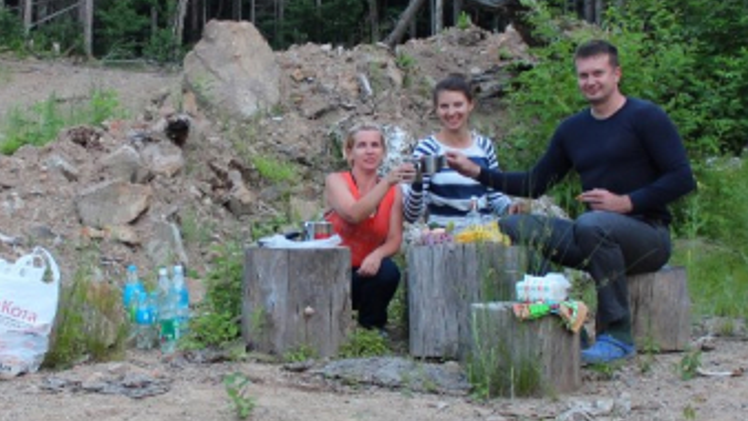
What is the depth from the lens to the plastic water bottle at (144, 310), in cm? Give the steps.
Edge pixels: (142, 280), (139, 349)
Physical size across the view ≈ 37.0 cm
Size in pixels = √((142 - 139)² + (349 - 280)²) = 69 px
Focal length ≈ 1200 px
Distance from the camera = focal length × physical size / size in pixels = 1200 × 37.0 / 69 = 643.5 cm
